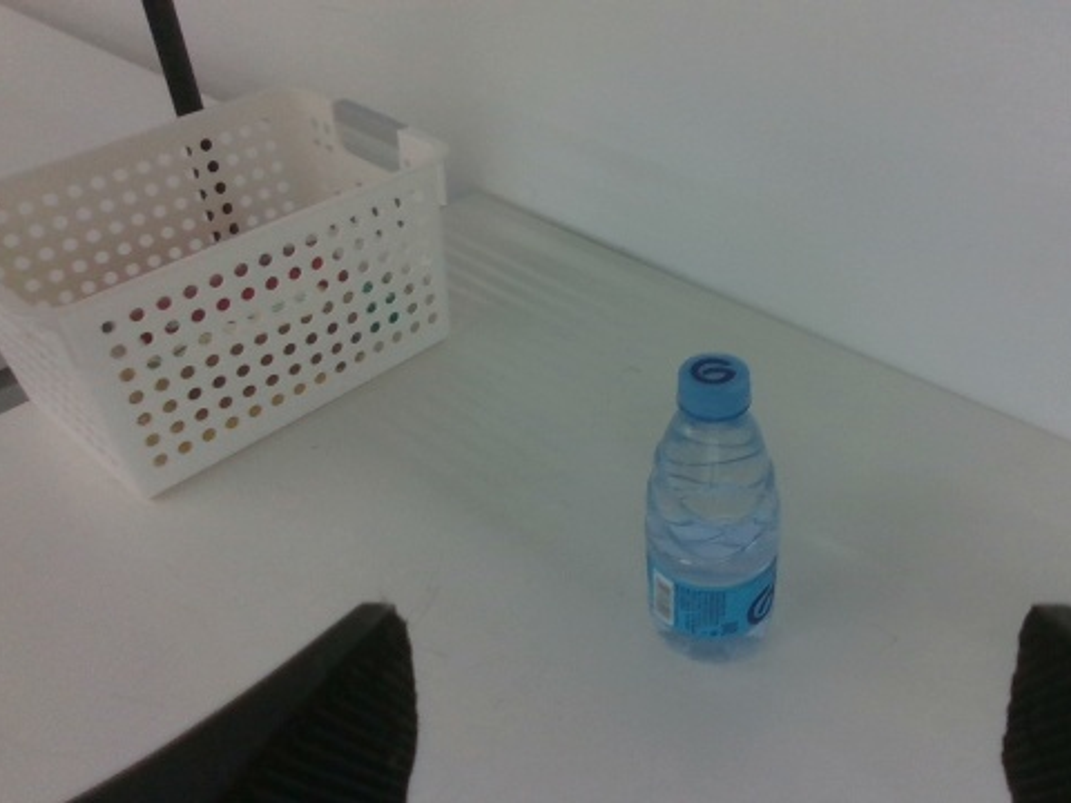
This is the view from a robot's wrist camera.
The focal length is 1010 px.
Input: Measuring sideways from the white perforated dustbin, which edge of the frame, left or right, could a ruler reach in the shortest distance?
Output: left
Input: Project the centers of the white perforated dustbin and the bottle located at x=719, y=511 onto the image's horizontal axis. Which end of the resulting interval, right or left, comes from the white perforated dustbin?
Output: left
